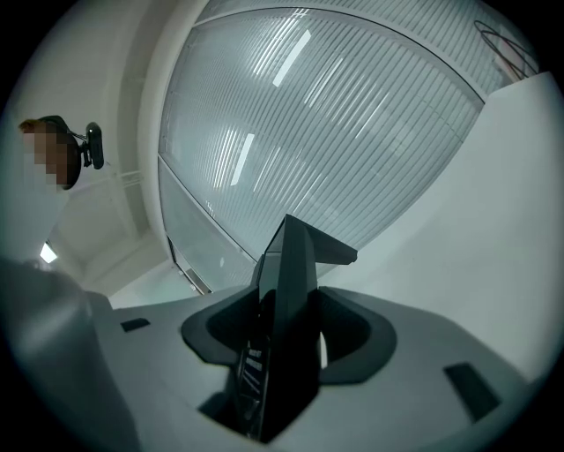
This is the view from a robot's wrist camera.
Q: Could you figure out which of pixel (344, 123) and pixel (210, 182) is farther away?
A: Pixel (210, 182).
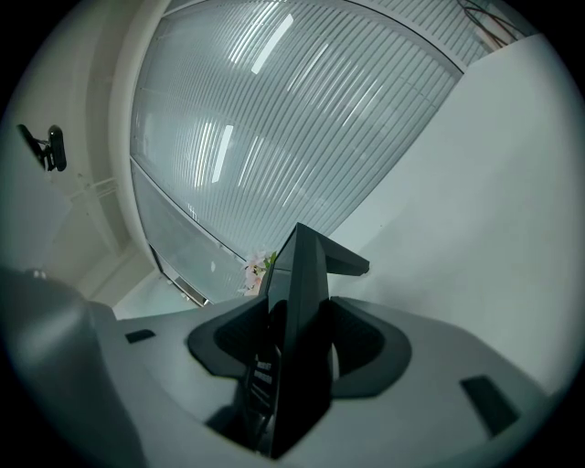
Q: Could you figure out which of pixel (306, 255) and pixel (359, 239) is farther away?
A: Pixel (359, 239).
